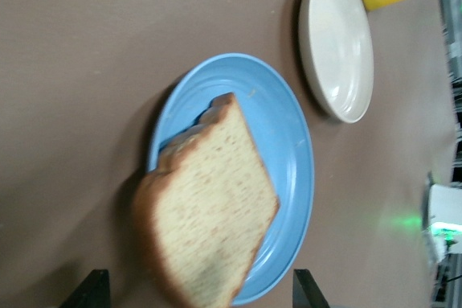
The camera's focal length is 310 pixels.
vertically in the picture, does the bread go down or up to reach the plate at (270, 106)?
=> up
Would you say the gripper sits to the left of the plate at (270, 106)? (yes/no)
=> yes
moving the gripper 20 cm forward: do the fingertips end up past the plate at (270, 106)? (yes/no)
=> yes
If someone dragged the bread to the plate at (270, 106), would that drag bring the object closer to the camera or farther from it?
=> farther
